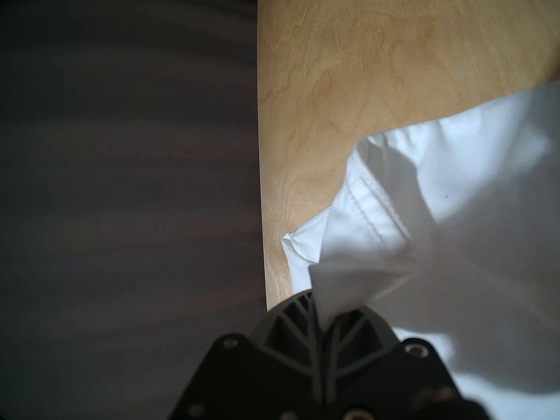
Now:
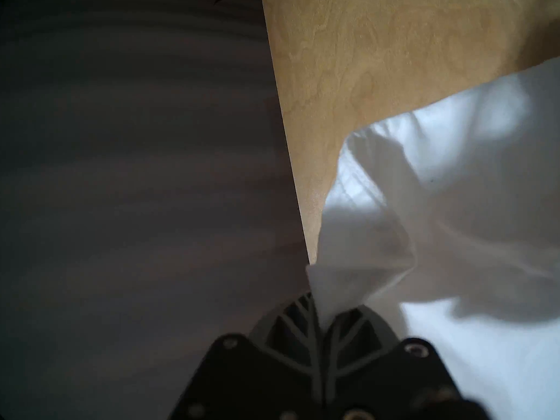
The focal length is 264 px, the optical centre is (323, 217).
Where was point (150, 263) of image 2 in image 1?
[127, 228]
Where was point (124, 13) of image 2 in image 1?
out of view
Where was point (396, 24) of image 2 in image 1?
[356, 28]
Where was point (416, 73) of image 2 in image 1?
[364, 77]
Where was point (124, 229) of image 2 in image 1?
[107, 190]
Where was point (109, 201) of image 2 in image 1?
[97, 162]
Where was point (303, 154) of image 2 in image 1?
[269, 141]
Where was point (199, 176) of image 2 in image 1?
[187, 150]
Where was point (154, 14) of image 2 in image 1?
out of view
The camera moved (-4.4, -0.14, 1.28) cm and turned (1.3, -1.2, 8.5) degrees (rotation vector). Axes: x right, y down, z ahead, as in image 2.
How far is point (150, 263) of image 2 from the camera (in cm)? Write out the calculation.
Same point in image 1: (127, 228)
Lens distortion: too large to triangulate
Estimated depth: about 61.1 cm
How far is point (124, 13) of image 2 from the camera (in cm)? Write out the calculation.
Same point in image 1: out of view, so can't triangulate
Estimated depth: about 56.5 cm
